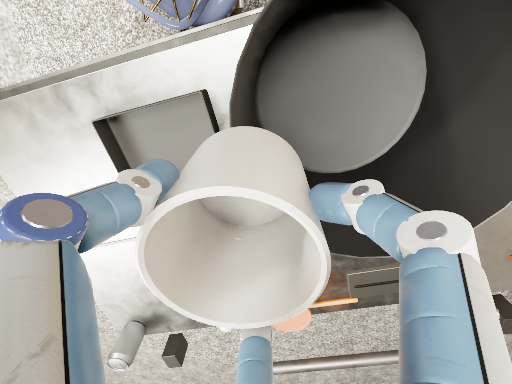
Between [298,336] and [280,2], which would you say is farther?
[298,336]

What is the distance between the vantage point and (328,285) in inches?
30.14

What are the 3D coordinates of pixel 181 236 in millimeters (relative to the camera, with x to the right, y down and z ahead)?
(-45, 27, 154)

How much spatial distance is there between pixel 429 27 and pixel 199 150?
0.487m

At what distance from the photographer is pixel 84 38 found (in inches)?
45.52

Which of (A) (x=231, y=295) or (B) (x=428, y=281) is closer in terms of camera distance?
(B) (x=428, y=281)

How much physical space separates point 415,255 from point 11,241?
96mm

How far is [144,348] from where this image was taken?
221.7 centimetres

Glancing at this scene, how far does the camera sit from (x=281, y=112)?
53.8cm

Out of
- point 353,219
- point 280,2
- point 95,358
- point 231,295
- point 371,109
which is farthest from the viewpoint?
point 371,109

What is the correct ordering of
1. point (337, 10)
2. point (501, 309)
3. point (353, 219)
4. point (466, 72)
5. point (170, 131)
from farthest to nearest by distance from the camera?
point (501, 309)
point (170, 131)
point (337, 10)
point (466, 72)
point (353, 219)

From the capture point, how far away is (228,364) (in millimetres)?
2270

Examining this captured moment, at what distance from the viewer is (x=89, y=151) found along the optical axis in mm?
604

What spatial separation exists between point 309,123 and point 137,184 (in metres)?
0.499

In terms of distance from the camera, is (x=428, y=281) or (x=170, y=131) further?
(x=170, y=131)

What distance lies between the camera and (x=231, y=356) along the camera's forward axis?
7.260 feet

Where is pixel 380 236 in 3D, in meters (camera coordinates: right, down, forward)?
(0.041, 0.015, 0.084)

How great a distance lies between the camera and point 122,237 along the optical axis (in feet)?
2.354

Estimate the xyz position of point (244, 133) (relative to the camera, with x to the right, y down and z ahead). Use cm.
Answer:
(-0.7, -3.4, 15.0)

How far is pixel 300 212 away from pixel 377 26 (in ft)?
1.694

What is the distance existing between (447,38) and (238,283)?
492mm

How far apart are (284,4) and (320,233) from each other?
31.5 cm

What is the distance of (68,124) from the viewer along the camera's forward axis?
577 mm
